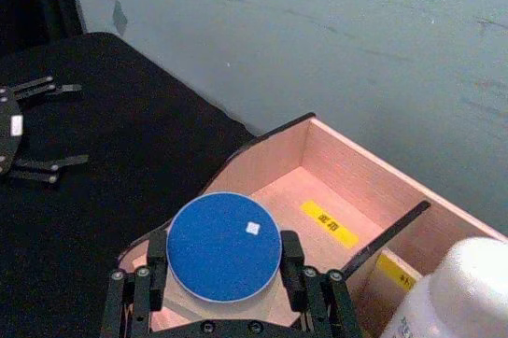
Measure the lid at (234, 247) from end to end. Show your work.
True size ≈ 4.6 cm
Endpoints: (166, 247), (281, 247)
Size in pixels = 281 - 166 = 115 px
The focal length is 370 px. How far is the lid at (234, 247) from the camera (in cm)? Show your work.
Depth = focal length * true size / size in pixels = 370 * 4.6 / 115 = 14.8 cm
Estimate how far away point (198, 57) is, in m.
0.56
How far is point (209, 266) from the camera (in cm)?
14.5
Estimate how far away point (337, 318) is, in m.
0.12
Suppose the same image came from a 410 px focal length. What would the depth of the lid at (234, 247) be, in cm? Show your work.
Depth = focal length * true size / size in pixels = 410 * 4.6 / 115 = 16.4 cm
